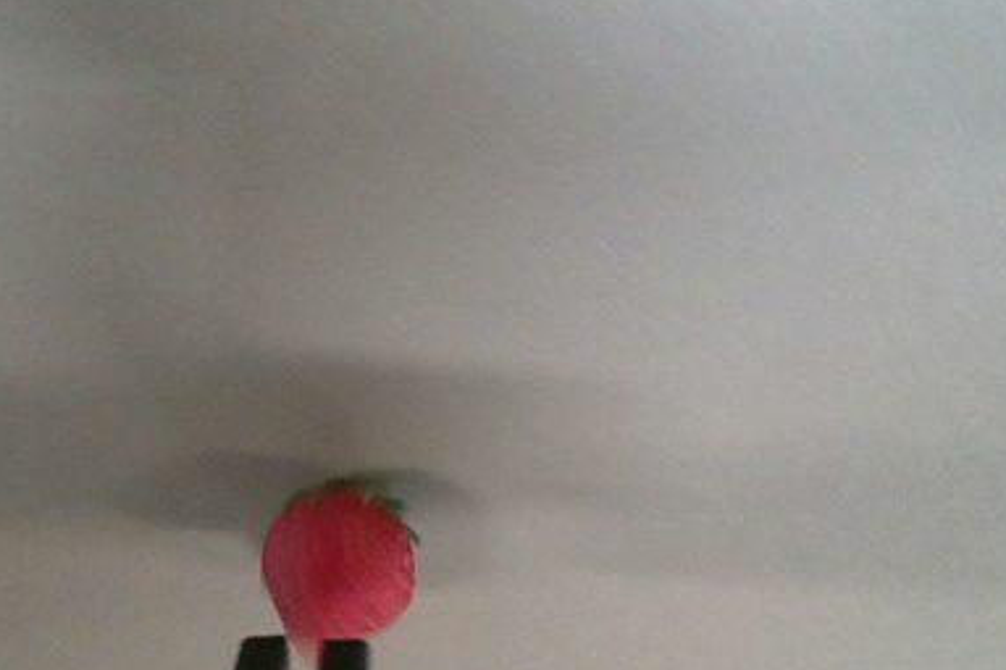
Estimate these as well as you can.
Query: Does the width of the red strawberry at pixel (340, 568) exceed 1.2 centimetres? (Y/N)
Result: Y
